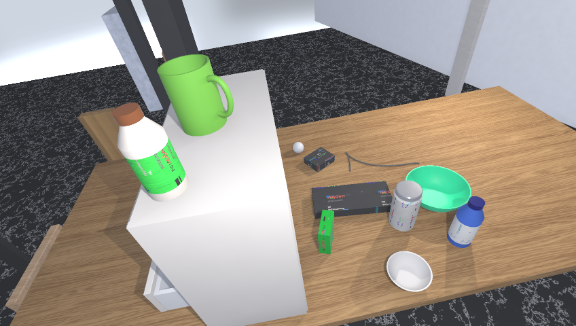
camera depth of the bowl at (409, 271) = 65 cm
the jar at (405, 205) or the box at (352, 199) farther away = the box
camera depth of point (391, 274) = 64 cm
excess range of point (368, 149) relative to point (344, 193) = 17 cm
point (200, 200) vs point (394, 121) farther = point (394, 121)
